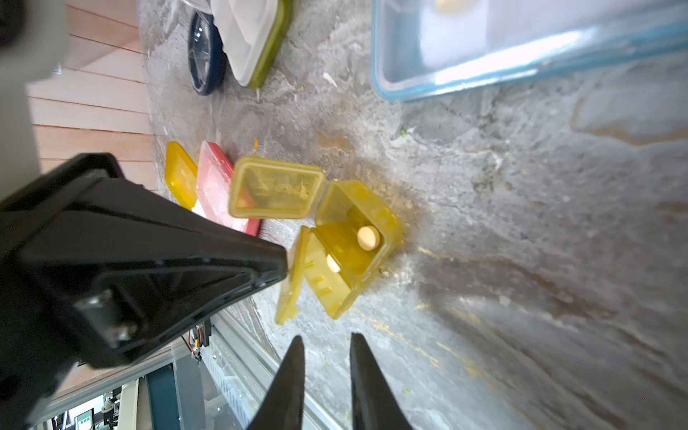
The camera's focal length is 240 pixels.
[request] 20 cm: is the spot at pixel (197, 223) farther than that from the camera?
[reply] nope
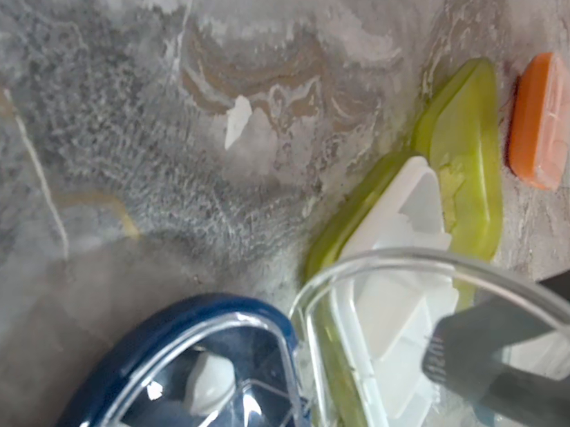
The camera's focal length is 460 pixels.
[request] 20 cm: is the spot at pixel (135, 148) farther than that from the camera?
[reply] nope
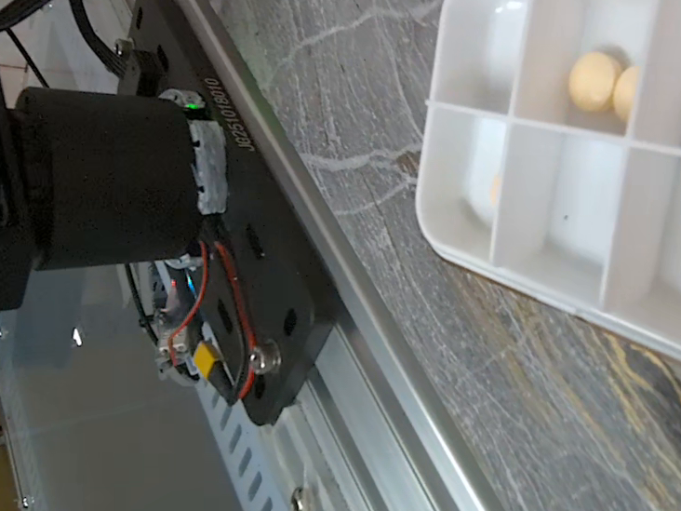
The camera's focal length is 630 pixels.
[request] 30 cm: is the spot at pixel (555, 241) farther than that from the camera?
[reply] nope
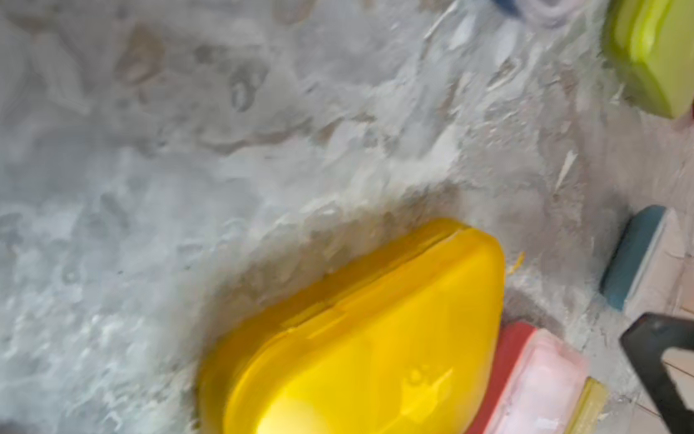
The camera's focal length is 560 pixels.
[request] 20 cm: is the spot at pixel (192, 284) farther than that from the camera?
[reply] nope
